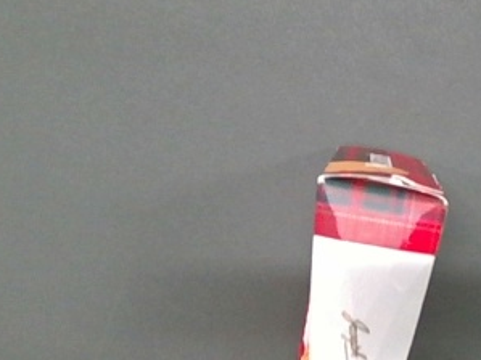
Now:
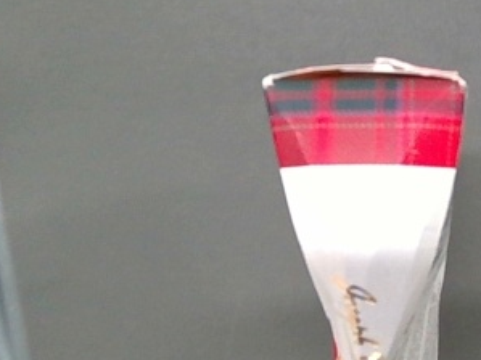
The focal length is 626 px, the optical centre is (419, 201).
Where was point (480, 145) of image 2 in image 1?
[432, 157]
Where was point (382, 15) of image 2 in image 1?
out of view
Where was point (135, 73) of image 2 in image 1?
[26, 4]
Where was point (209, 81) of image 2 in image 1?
[118, 29]
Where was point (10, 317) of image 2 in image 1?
out of view
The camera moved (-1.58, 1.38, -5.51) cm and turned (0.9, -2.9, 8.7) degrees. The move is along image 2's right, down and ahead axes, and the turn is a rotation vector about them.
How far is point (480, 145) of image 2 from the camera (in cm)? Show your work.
Match in image 1: (432, 157)
Lens distortion: small
Corrected for the turn = (432, 157) rotated by (-0.9, 2.9, -8.7) degrees = (458, 163)
Disparity in x = 458 − 480 = -22 px
Pixels from centre = 458 − 419 = 39 px
Depth = (focal length × move right − pixels from centre × move ahead) / disparity = (626 × (-1.58) − 39 × (-5.51)) / (-22) = (-989.08 − (-214.89)) / (-22) = -774.19 / (-22) = 35.2 cm
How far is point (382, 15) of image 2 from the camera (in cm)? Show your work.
Match in image 1: out of view, so can't triangulate
Estimated depth ≈ 33.9 cm
